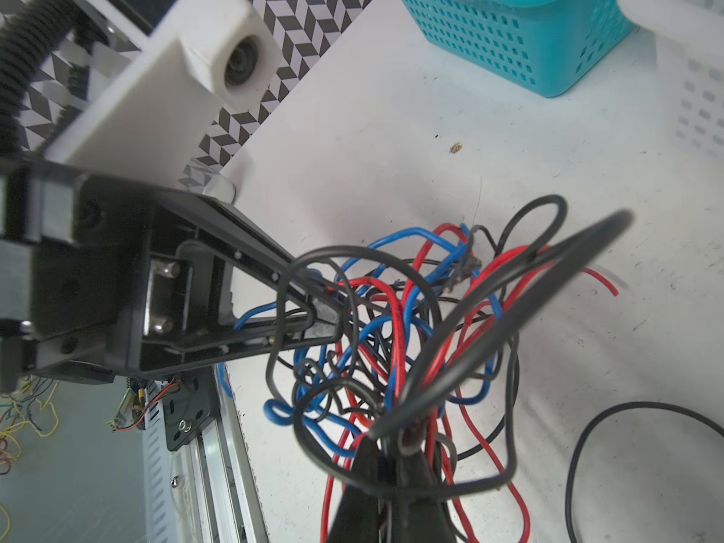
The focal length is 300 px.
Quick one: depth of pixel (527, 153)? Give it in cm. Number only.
26.7
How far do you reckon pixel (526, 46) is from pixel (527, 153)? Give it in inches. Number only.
3.0
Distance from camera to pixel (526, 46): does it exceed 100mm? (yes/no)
yes
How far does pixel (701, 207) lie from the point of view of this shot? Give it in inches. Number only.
7.4
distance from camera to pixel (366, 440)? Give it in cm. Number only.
8.4
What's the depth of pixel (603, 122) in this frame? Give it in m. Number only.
0.243
